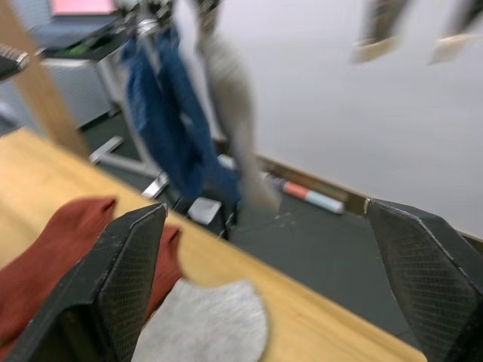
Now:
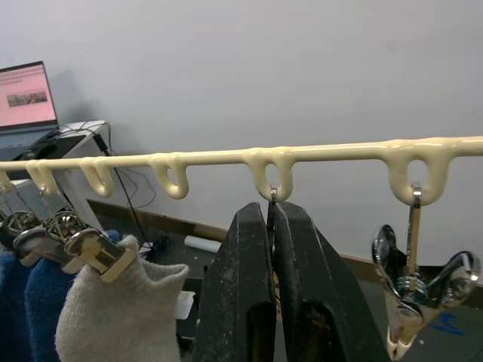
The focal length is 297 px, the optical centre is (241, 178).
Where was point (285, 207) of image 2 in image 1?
on the gripper
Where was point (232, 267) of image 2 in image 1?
on the gripper
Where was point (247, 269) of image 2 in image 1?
on the gripper
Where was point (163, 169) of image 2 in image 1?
out of view
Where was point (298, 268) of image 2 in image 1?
on the gripper
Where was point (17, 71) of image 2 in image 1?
out of view
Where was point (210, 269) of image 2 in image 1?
on the gripper
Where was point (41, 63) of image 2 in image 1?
out of view
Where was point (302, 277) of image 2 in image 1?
on the gripper
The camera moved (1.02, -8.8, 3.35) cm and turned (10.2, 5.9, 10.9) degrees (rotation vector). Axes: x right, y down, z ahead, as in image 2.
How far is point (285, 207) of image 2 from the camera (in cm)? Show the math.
In image 1: it moves with the camera, so can't triangulate
Estimated depth ≈ 9.1 cm
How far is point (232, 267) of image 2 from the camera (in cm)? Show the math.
In image 1: it moves with the camera, so can't triangulate
Estimated depth ≈ 6.6 cm
